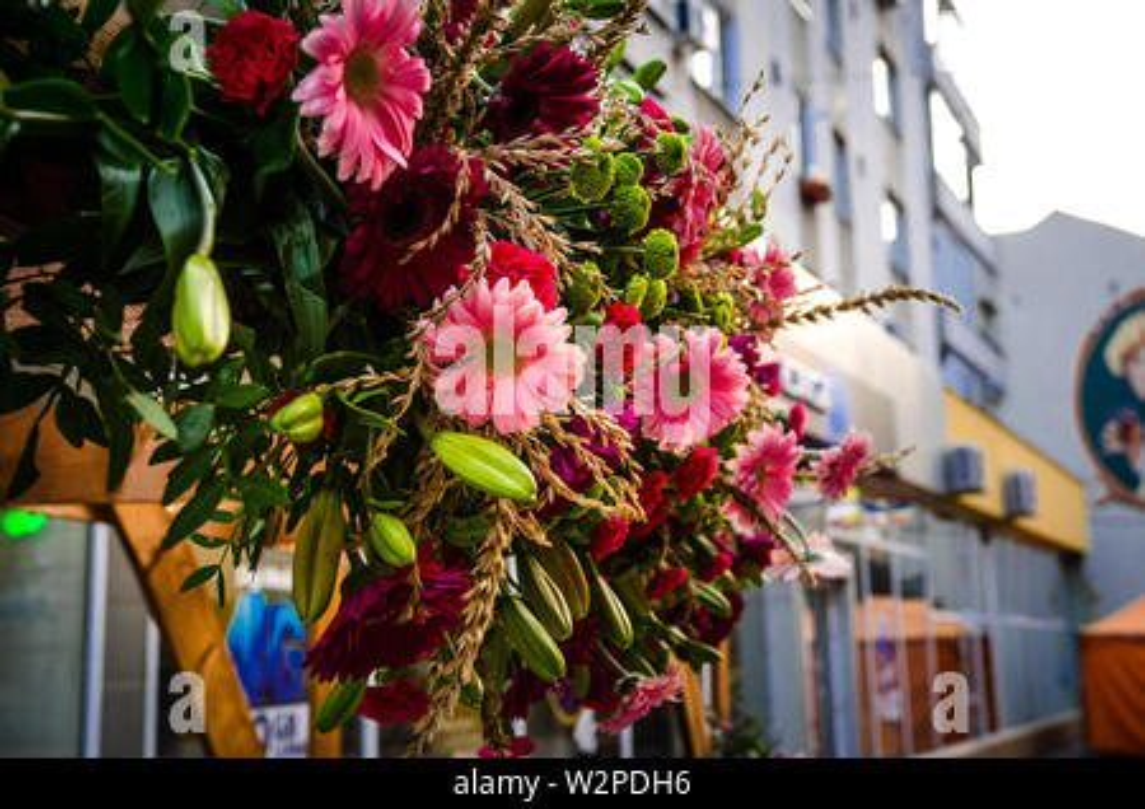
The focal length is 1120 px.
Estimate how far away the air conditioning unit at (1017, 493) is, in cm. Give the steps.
Opposite edges: (1019, 468), (1019, 517)
Real size ~ 40.5 cm
Size in the image = 517 - 468 = 49 px
Depth = focal length * real size / size in the image = 1120 * 40.5 / 49 = 925.7 cm
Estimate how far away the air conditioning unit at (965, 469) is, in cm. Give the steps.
Opposite edges: (962, 444), (962, 494)
Real size ~ 33.6 cm
Size in the image = 494 - 444 = 50 px
Depth = focal length * real size / size in the image = 1120 * 33.6 / 50 = 752.6 cm
